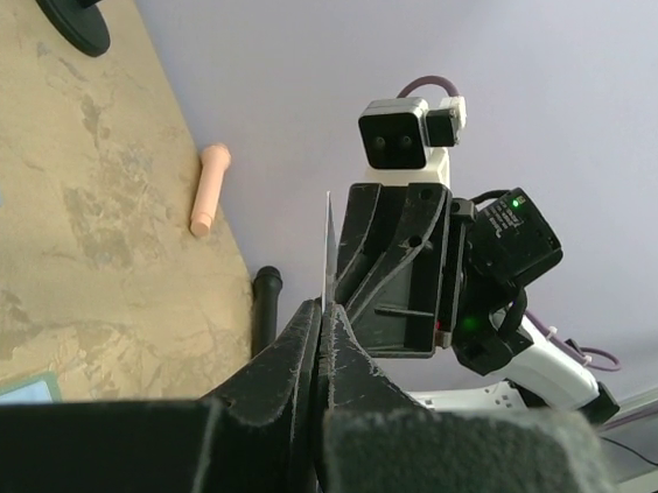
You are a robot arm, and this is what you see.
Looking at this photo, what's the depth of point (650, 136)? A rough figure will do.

69 cm

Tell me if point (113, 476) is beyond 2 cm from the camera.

yes

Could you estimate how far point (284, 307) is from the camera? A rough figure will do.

80 cm

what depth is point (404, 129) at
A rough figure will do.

28 cm

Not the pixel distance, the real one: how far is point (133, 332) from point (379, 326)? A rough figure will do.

28 cm

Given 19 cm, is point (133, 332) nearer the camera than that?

no

